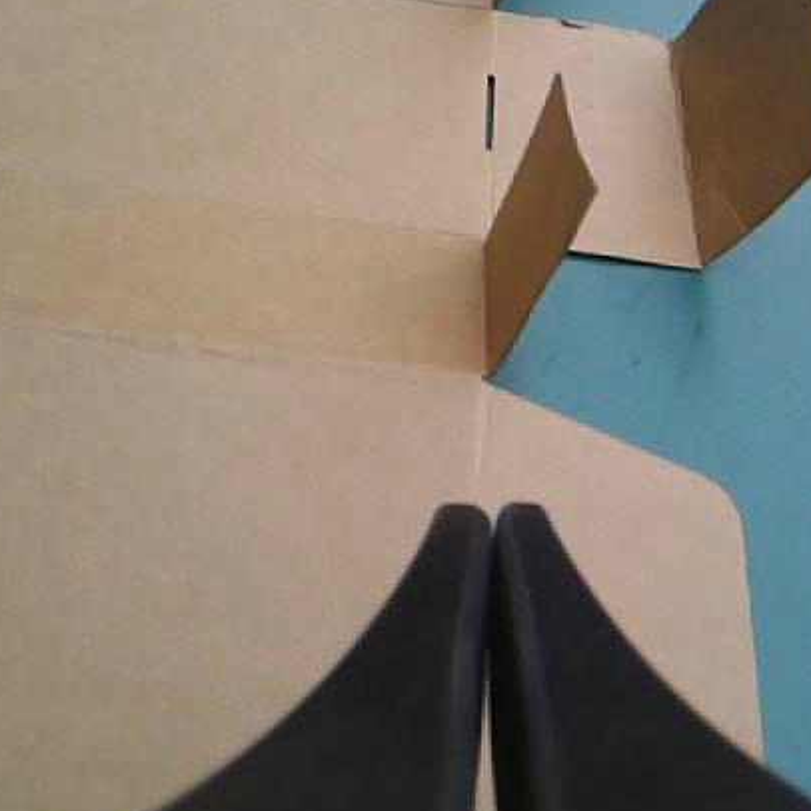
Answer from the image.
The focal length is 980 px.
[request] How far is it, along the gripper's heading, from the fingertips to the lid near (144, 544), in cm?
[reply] 17.8 centimeters in the pointing direction.
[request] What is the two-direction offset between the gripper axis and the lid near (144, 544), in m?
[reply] Move the gripper 0.113 meters to the left and 0.115 meters down.
